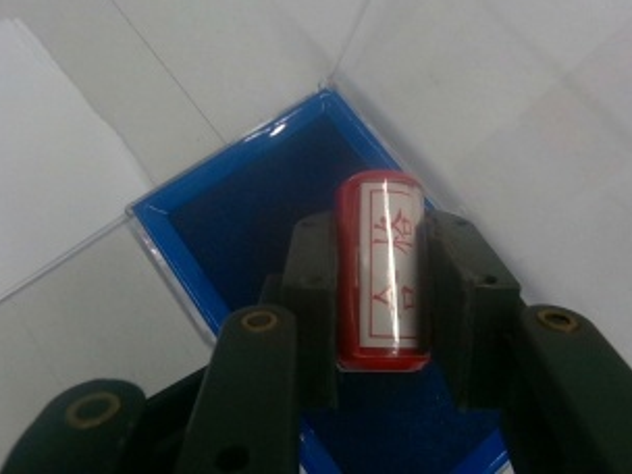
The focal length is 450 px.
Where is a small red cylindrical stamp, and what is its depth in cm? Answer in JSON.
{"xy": [379, 198], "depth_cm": 9.3}
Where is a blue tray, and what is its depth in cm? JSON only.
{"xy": [219, 217], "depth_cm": 15.0}
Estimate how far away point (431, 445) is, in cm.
13.2
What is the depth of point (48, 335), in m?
0.149
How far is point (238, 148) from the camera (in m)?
0.156
